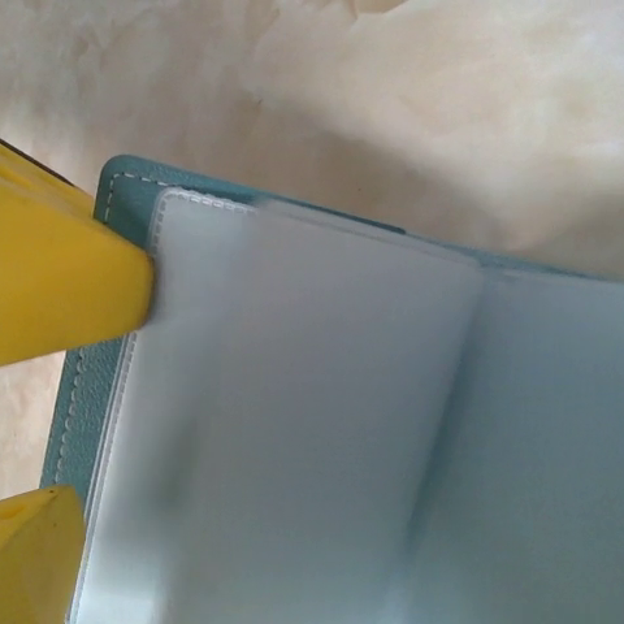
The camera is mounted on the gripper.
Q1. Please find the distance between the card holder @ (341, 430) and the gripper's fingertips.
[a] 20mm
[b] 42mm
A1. a

